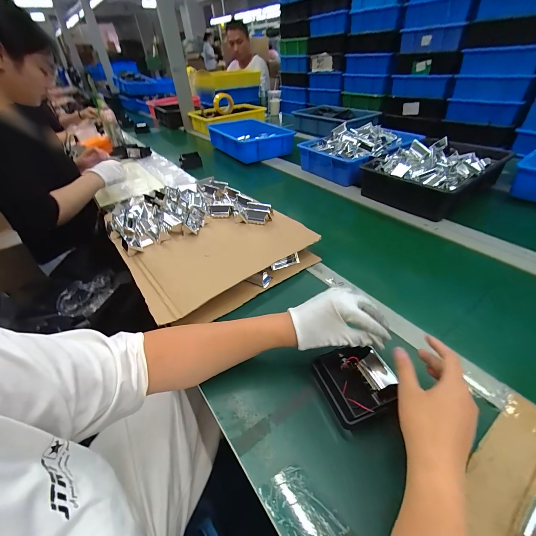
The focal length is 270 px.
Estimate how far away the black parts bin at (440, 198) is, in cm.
81.8
